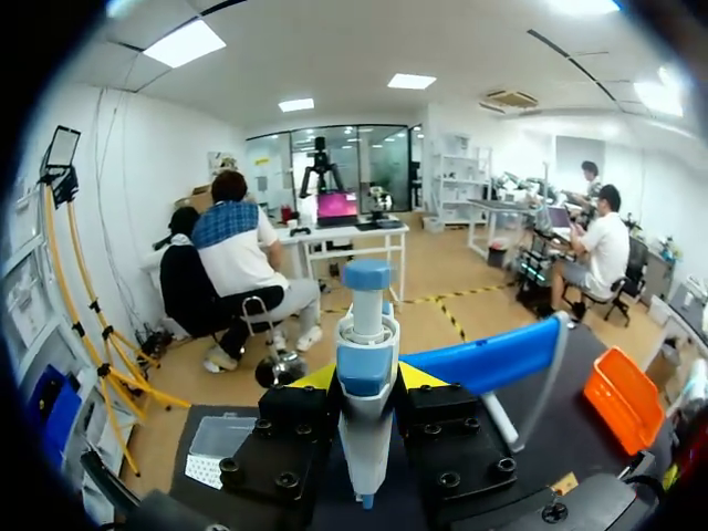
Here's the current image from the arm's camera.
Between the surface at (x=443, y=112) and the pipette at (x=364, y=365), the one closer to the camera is the pipette at (x=364, y=365).
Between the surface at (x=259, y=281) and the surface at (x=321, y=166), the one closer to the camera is the surface at (x=259, y=281).
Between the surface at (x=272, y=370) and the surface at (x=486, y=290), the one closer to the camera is the surface at (x=272, y=370).
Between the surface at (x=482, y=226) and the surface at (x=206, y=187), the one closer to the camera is the surface at (x=206, y=187).
